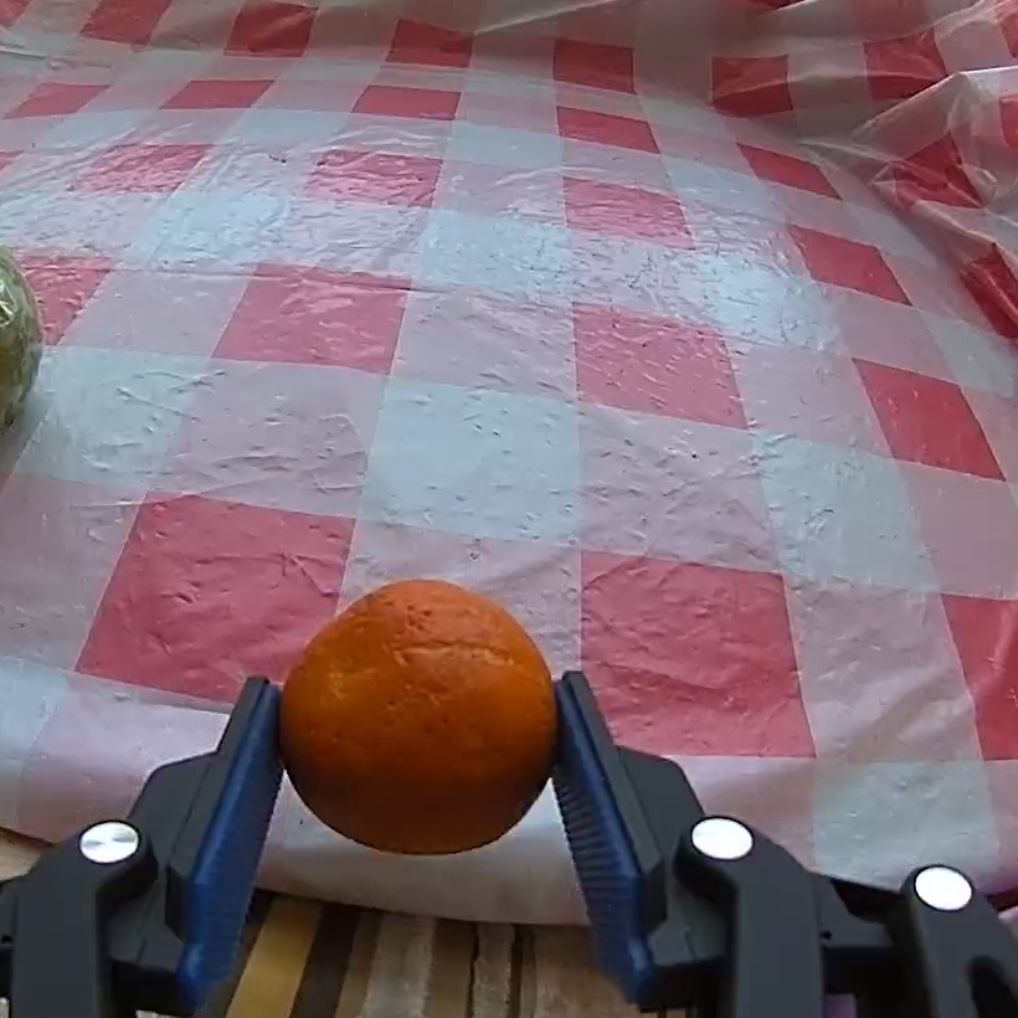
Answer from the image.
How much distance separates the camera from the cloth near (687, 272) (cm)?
The depth is 28.3cm.
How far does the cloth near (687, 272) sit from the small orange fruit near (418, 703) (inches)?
About 9.6in, straight-line.
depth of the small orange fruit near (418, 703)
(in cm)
Somewhere near 10.0cm.
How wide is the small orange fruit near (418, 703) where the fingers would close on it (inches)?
Close to 1.6in.
